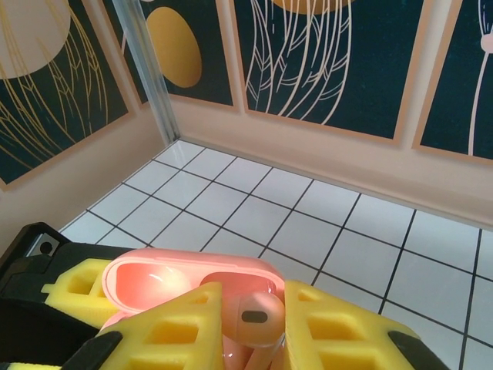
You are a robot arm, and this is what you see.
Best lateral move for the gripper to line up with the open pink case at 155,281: left.
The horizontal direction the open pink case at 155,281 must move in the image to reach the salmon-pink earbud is right.
